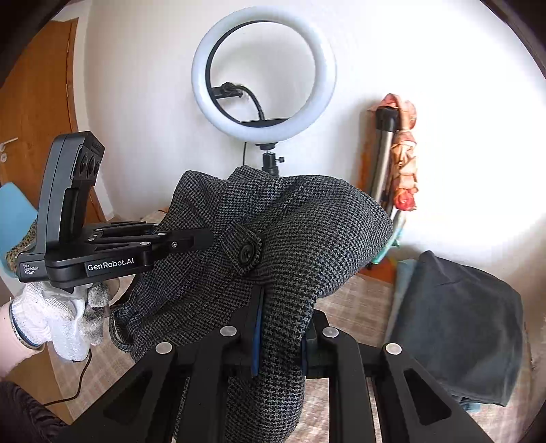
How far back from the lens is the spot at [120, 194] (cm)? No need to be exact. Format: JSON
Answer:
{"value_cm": 110}
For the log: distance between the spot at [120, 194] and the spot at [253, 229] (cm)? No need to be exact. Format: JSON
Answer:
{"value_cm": 141}
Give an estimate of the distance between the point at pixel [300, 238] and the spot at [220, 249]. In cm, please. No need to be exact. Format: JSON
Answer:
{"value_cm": 8}
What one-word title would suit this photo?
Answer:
Laundry
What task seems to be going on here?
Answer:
Someone seems to be handling a piece of dark cloth with grippers, perhaps to fold it.
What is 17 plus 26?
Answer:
17 plus 26 is 43.
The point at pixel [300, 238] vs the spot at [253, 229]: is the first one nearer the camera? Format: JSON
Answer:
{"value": true}
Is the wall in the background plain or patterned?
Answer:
The wall is plain, with no pattern on it.
